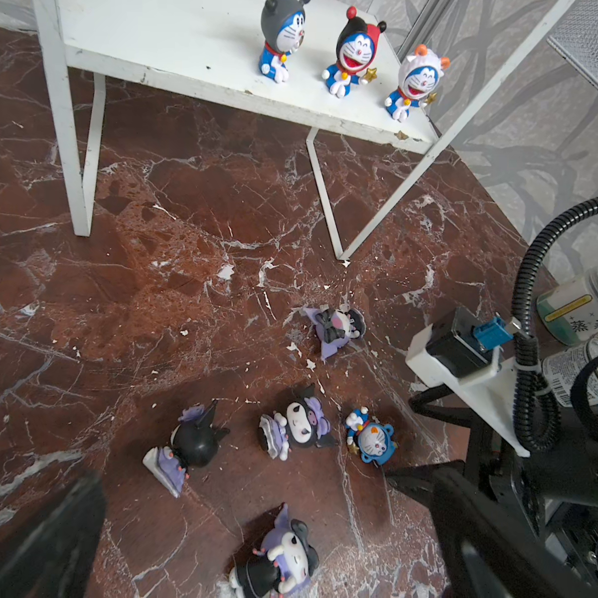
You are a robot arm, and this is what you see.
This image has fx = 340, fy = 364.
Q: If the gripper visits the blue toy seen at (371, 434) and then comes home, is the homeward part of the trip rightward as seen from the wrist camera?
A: no
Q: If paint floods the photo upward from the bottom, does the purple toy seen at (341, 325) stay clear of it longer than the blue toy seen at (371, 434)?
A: yes
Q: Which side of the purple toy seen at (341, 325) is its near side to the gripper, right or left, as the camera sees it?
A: left
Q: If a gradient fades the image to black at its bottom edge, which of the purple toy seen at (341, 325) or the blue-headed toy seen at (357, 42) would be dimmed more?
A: the purple toy
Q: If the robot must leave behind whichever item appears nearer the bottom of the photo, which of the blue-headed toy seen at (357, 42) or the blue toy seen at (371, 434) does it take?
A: the blue-headed toy
